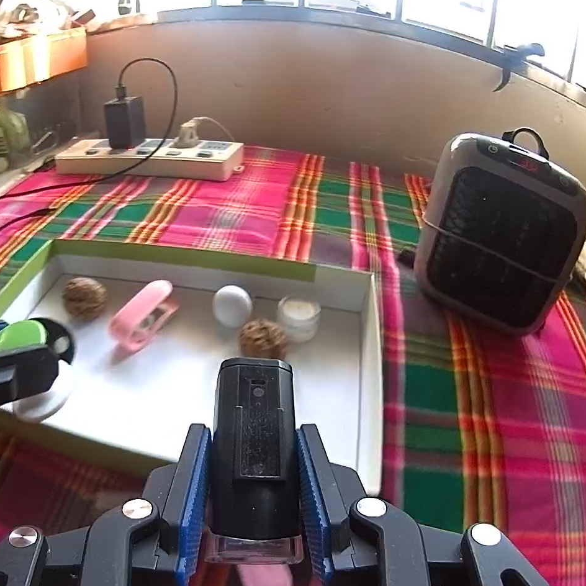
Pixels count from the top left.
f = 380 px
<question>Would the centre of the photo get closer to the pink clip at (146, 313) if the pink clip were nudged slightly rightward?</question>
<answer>yes</answer>
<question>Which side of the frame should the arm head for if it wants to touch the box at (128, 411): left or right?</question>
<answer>left</answer>
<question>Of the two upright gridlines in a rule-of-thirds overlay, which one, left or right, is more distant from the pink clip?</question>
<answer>right</answer>
